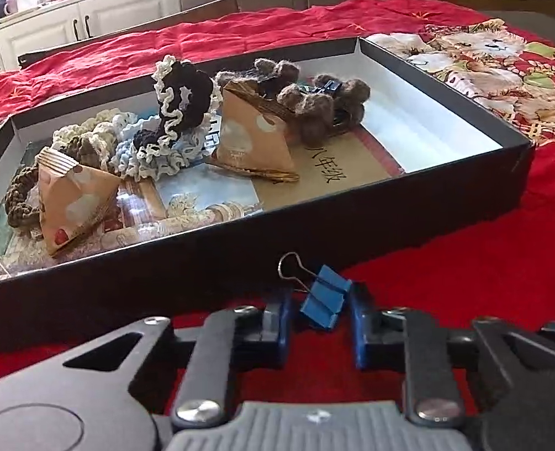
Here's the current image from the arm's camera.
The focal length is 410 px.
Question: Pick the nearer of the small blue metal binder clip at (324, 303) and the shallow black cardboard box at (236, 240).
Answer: The small blue metal binder clip.

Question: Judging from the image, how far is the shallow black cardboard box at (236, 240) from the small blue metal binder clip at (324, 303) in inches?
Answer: 1.6 inches.

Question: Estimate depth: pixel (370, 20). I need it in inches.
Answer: 19.7 inches.

